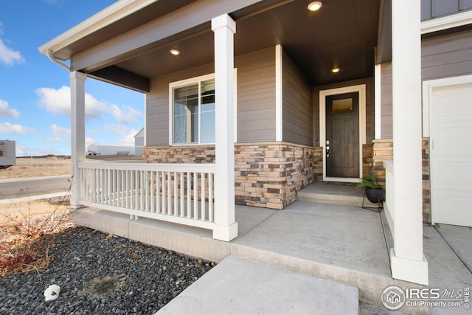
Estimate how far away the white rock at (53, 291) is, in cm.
196.2
